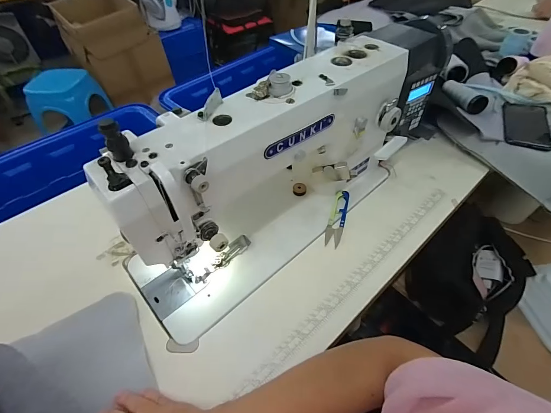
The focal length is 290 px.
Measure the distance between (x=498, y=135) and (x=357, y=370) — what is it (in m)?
0.536

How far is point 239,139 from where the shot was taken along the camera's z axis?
30.5 centimetres

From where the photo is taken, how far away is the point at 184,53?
191.8cm

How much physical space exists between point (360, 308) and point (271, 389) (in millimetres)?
164

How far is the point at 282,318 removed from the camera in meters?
0.404

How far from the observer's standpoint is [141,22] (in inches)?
64.10

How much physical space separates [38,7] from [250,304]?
2399 millimetres

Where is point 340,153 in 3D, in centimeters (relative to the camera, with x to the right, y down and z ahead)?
(10.3, -8.3, 45.9)

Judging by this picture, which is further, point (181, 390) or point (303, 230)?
point (303, 230)

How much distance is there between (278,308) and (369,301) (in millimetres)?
125

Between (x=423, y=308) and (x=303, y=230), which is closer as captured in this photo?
(x=303, y=230)

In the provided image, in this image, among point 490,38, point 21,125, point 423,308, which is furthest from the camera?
point 21,125

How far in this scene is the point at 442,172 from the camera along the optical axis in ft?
1.853

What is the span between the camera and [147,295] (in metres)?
0.417

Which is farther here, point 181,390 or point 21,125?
point 21,125

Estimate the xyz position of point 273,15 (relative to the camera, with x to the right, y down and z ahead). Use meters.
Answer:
(-0.018, -1.521, 2.326)

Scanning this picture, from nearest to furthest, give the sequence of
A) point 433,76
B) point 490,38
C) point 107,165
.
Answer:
point 107,165 < point 433,76 < point 490,38

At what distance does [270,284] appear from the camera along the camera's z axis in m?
0.420

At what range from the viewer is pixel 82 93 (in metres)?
1.506

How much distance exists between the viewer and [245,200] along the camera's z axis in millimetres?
526

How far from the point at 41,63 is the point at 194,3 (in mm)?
1118

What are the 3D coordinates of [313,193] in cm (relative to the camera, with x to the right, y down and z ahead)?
(6.9, -2.4, 53.6)

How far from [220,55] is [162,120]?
2169 millimetres
